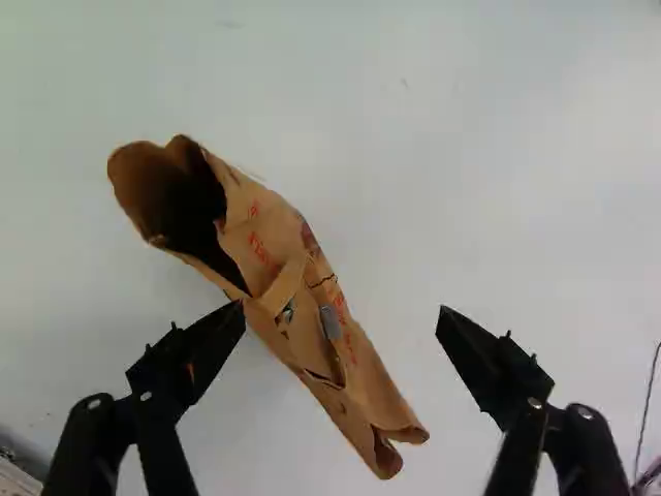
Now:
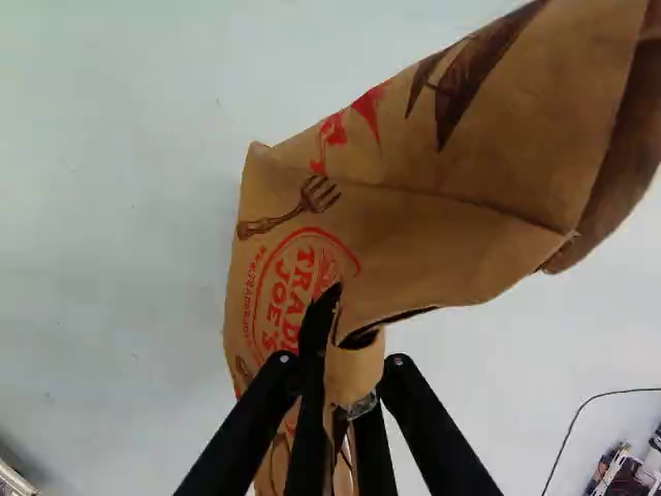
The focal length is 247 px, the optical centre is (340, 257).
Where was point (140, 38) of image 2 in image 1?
[118, 110]
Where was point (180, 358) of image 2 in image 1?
[230, 388]
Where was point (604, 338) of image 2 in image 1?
out of view
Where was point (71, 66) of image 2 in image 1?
[67, 154]
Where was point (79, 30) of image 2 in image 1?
[63, 120]
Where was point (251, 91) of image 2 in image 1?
[227, 125]
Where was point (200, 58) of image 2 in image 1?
[174, 111]
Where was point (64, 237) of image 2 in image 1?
[102, 304]
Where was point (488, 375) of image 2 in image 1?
[545, 337]
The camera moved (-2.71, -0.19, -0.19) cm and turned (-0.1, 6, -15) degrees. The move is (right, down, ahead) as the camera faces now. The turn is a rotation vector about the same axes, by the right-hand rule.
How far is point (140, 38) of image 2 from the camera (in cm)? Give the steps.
Same point in image 1: (118, 110)
Lens distortion: too large to triangulate
Depth: about 35.8 cm
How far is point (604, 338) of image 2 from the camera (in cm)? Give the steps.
Same point in image 1: out of view, so can't triangulate
Depth: about 130.7 cm
